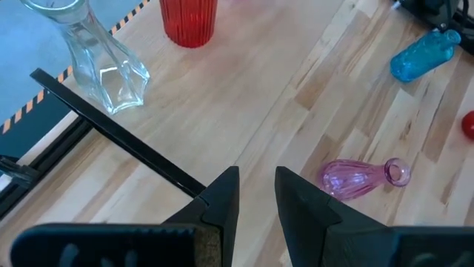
Rejecting the object shown higher in the frame, which of the black metal bar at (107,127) or the ribbed red vase at (188,15) would be chosen?
A. the ribbed red vase B. the black metal bar
Answer: B
Would a robot be mistaken if it reported that the ribbed red vase at (188,15) appears left of the black metal bar in the camera image?
A. yes B. no
Answer: A
In Hebrew reading order, which of the pink vase at (349,178) or the black metal bar would be read first?
A. the pink vase B. the black metal bar
Answer: A
With a gradient filter shading the lower part of the frame, which of the pink vase at (349,178) or the black metal bar receives heavier shading?
A. the black metal bar B. the pink vase
Answer: B
Suppose a detector swapped the horizontal pixel positions of the ribbed red vase at (188,15) and the pink vase at (349,178), with x growing rightward. Would the x-value it gives the ribbed red vase at (188,15) be too large or too small?
A. too large B. too small
Answer: A
A shout from the camera bounces off each object. Which of the pink vase at (349,178) or the black metal bar sends its echo back slower?
A. the pink vase B. the black metal bar
Answer: A
